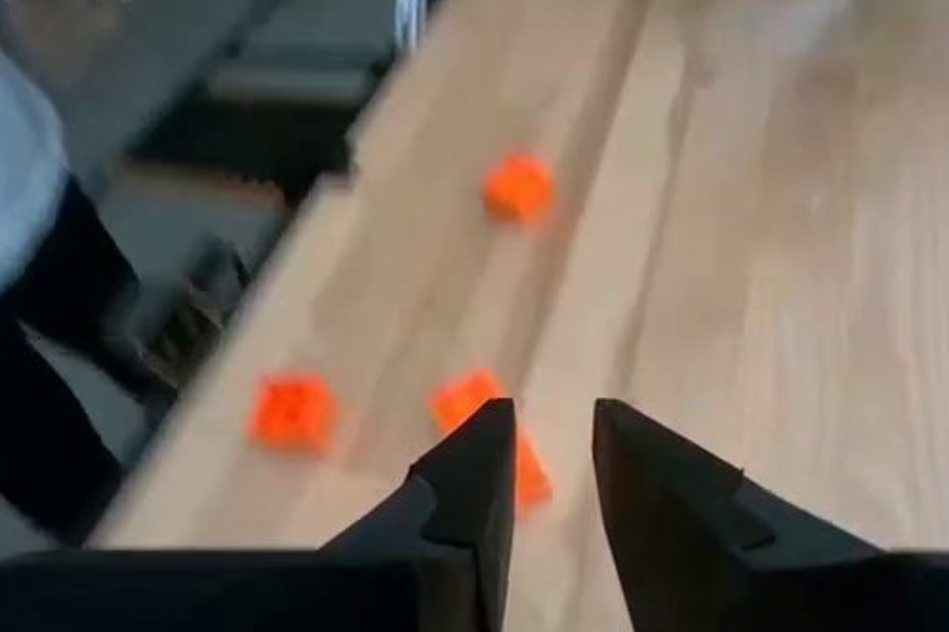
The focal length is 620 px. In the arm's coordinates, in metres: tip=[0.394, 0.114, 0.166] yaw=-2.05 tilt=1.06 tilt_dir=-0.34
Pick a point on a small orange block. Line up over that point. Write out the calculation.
Small orange block: pixel (521, 177)
Where the gripper would land: (637, 630)
Gap right in the image ≈ -0.034 m
Gap up in the image ≈ 0.249 m
Image right, in the arm's axes = (cos(yaw), sin(yaw)) = (cos(-2.05), sin(-2.05)) = (-0.461, -0.887)
Image up, in the arm's axes = (-sin(yaw), cos(yaw)) = (0.887, -0.461)
Move = gap right × image right + gap up × image up = -0.034 × (-0.461, -0.887) + 0.249 × (0.887, -0.461) = (0.237, -0.085) m
Target = tip + move = (0.394, 0.114) + (0.237, -0.085) = (0.631, 0.029) m
Length of the move = √(0.237² + (-0.085)²) = 0.252 m
Already lined up (within 0.02 m)? 0.252 ≥ 0.02, so no
